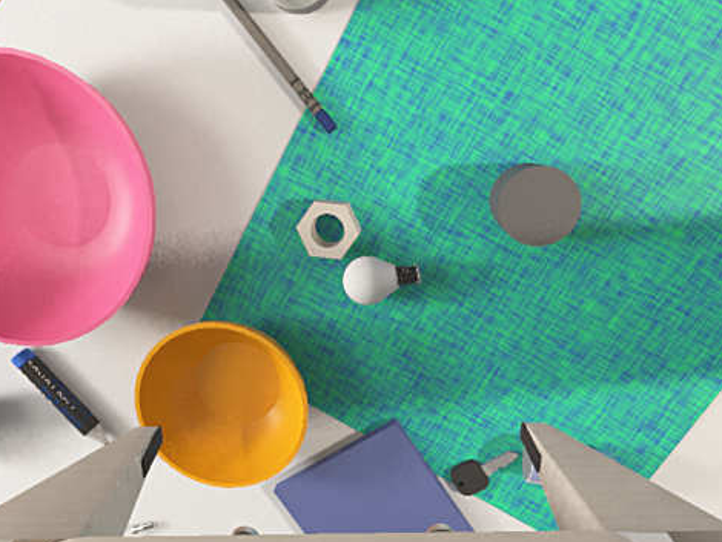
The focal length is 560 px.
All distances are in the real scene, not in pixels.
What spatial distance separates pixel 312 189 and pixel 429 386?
14.5cm

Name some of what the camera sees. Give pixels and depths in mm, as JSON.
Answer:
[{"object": "tile", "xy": [370, 489], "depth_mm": 374}, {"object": "bowl", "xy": [223, 403], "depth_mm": 375}, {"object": "key", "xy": [478, 473], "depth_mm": 369}, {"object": "pencil", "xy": [271, 51], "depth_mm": 319}, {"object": "bulb", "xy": [377, 278], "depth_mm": 322}, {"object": "nut", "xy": [317, 241], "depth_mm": 335}]

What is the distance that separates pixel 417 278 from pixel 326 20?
0.512ft

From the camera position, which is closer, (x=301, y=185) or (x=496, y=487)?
(x=301, y=185)

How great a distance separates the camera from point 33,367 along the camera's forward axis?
1.231 feet

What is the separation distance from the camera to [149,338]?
375 mm

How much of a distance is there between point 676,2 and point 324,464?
1.110 ft

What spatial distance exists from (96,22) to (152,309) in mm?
179

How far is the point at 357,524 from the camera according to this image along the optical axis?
1.250 ft

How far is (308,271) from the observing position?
35.3 cm

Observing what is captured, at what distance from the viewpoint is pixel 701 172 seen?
31.8 centimetres

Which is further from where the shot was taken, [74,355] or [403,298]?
[74,355]

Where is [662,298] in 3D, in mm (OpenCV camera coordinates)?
(178, 16, 336)

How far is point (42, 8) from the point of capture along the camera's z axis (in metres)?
0.333

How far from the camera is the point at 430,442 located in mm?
372

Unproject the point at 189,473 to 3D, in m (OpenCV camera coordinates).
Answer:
(-0.106, 0.126, 0.348)

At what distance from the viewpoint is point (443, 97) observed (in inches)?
12.68

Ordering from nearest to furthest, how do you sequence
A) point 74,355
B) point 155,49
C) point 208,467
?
point 155,49, point 208,467, point 74,355
